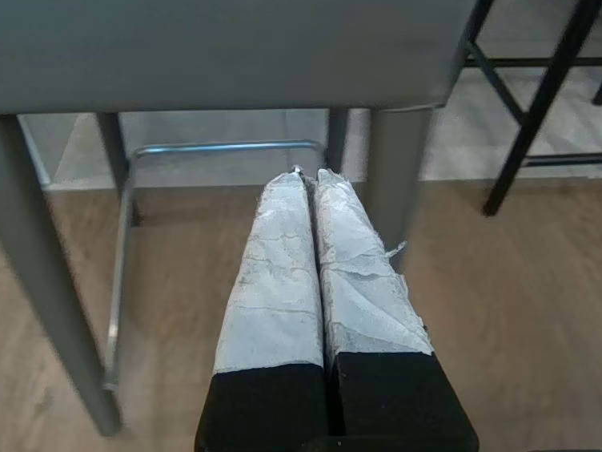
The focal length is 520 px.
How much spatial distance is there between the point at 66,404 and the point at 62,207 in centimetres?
42.3

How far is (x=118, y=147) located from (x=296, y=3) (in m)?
0.62

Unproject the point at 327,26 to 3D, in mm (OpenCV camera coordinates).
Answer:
(16, -124, 321)

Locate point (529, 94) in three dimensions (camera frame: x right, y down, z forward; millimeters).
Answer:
(571, -333, 1341)

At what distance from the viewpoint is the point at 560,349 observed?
85.0cm

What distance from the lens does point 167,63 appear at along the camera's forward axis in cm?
32.9

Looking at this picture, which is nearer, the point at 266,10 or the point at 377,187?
the point at 266,10

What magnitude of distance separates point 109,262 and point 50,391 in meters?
0.25

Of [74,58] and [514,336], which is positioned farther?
[514,336]

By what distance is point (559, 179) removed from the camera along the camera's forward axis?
1119 millimetres

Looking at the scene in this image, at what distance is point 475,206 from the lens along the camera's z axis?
1.05 metres

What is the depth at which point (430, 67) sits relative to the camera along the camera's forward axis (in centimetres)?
35.0

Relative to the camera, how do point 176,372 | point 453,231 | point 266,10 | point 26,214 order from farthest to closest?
1. point 453,231
2. point 176,372
3. point 26,214
4. point 266,10

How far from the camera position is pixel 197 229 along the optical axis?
3.212ft

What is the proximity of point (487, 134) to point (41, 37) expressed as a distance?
1.08 meters

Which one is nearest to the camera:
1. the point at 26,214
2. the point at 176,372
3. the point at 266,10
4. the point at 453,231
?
the point at 266,10

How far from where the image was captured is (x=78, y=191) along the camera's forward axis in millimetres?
1030

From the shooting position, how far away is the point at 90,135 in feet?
3.79

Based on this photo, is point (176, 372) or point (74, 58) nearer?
point (74, 58)

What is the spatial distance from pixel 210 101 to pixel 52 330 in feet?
1.06

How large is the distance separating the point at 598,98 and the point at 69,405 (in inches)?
51.99

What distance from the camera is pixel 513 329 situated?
2.855 ft

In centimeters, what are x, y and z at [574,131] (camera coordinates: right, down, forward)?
(62.6, -22.0, 123.6)
